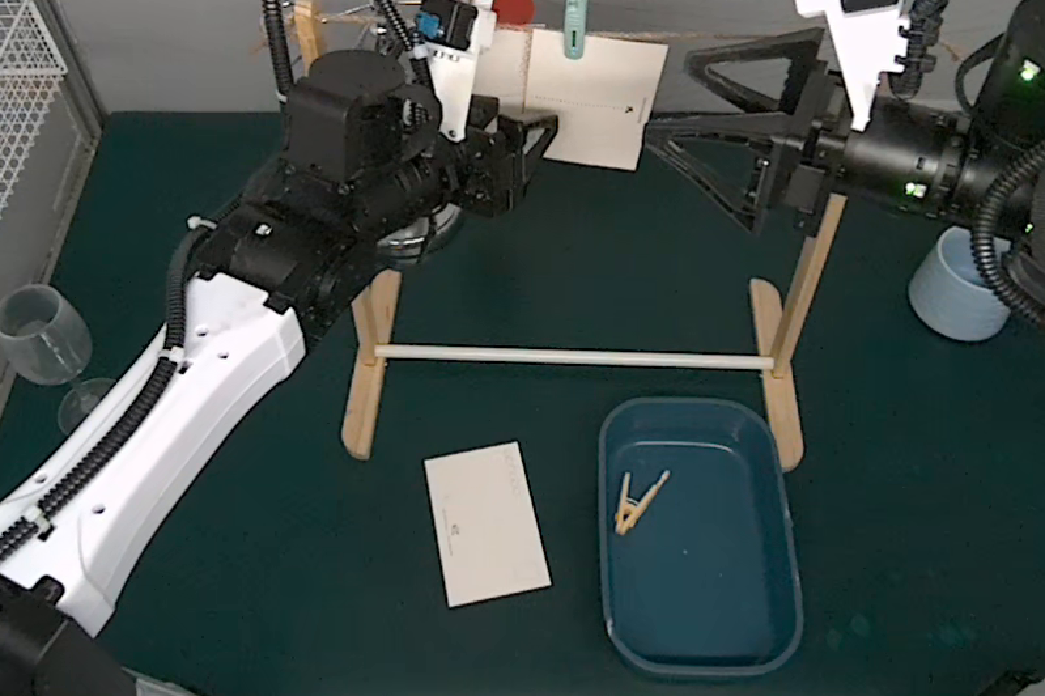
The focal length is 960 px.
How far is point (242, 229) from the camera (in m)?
0.547
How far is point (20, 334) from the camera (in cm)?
83.6
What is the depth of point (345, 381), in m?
0.982
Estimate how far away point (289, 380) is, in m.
0.541
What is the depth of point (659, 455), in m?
0.937
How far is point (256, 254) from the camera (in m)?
0.541
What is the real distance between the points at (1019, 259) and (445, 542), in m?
0.604
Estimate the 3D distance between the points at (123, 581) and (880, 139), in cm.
42.7
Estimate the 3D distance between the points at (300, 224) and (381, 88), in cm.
9.3
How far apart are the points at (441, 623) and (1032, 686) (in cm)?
46.6
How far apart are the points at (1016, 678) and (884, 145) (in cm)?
45.6
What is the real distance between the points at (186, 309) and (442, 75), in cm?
23.7
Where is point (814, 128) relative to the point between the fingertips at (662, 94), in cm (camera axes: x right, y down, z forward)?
6.4, 2.5, -7.3
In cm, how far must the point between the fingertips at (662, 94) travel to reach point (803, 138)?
10.5
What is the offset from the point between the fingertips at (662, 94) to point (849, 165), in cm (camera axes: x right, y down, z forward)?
8.8, 4.3, -5.3
